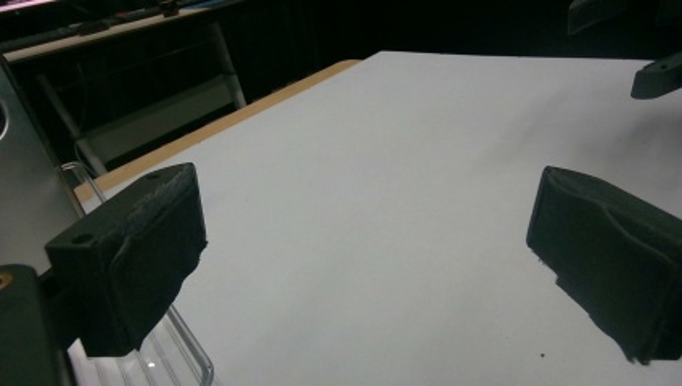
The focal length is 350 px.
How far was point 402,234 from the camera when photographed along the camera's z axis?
0.843 ft

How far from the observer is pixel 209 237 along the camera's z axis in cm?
29.0

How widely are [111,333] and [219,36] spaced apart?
73.12 inches

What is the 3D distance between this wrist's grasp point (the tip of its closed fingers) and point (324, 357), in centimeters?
11.7

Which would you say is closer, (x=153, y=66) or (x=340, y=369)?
(x=340, y=369)

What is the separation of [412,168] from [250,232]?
15.8cm

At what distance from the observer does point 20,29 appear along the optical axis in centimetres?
123.4

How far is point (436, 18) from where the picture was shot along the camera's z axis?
4.162ft

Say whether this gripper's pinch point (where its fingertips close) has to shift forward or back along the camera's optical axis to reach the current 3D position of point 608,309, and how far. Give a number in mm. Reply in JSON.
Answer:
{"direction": "back", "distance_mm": 42}

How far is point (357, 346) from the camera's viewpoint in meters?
0.190

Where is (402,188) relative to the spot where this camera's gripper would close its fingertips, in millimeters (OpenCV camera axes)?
(44, -6, 191)

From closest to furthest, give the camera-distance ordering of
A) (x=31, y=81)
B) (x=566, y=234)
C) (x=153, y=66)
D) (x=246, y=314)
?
(x=566, y=234)
(x=246, y=314)
(x=31, y=81)
(x=153, y=66)

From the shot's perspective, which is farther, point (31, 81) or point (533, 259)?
point (31, 81)

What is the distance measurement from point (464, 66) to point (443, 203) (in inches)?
13.43

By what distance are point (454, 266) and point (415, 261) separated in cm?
2.5

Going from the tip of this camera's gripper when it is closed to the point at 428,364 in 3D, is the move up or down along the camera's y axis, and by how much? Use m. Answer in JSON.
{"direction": "down", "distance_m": 0.085}

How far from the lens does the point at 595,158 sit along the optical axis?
296 mm

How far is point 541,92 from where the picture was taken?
41.9 cm

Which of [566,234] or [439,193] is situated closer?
[566,234]

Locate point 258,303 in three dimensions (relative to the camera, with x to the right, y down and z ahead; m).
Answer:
(-0.053, 0.071, 0.226)

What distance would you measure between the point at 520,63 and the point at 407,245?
0.404m

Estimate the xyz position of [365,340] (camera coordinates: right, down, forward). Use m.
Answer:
(0.014, 0.081, 0.193)

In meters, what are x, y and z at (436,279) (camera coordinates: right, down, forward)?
(0.060, 0.054, 0.219)

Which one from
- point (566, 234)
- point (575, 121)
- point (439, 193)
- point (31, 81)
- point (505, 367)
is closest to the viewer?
point (566, 234)

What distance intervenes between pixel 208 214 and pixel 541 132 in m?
0.330

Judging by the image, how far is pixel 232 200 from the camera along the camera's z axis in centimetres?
33.0

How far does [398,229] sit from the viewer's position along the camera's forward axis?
0.262m
